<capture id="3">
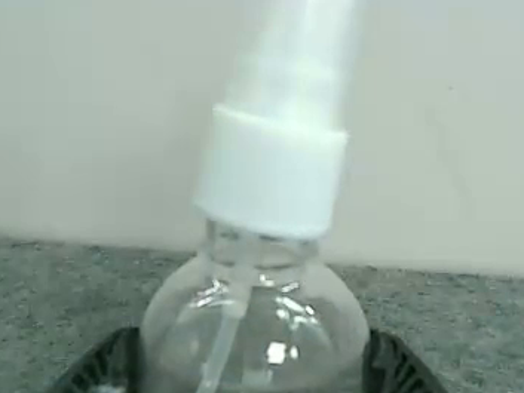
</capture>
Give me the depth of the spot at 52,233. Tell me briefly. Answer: Estimated at 11.6 inches.
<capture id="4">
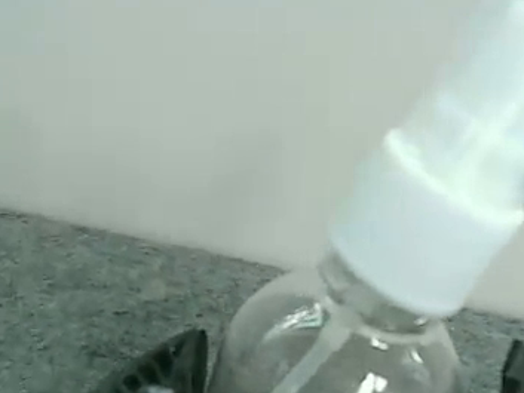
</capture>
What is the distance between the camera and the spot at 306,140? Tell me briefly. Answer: Estimated at 10.0 inches.
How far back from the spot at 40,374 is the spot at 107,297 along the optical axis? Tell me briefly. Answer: Around 1.4 inches deeper.
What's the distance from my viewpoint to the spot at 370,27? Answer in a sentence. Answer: It's 9.1 inches away.
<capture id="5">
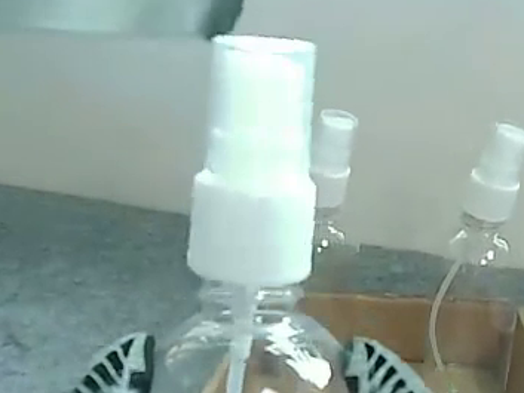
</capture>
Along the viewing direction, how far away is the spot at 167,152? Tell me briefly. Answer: Roughly 21.2 inches from the viewpoint.
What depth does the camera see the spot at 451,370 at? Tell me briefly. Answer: 13.5 inches from the camera.
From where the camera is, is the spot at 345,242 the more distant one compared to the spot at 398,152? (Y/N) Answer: N
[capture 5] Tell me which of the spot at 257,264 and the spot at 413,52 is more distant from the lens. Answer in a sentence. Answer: The spot at 413,52 is deeper.
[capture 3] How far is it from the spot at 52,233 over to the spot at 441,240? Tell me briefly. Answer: About 6.5 inches.
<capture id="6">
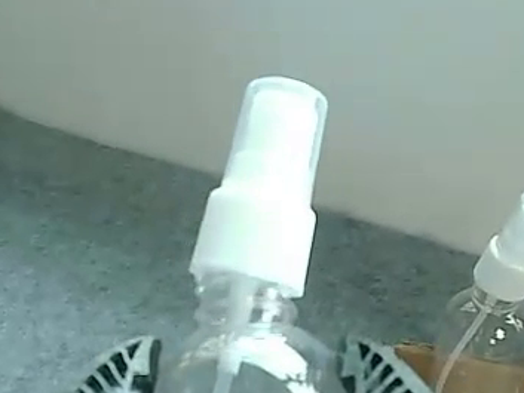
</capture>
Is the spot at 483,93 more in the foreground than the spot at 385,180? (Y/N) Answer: Y
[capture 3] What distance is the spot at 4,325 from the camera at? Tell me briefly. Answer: Roughly 9.7 inches.
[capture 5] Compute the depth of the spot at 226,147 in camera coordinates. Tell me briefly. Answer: 4.4 inches, roughly.
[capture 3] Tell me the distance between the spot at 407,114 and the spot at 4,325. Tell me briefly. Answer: Estimated: 6.5 inches.
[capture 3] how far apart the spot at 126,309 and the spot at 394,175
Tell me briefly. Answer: About 4.5 inches, straight-line.
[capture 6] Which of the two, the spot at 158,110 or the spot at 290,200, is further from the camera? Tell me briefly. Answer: the spot at 158,110
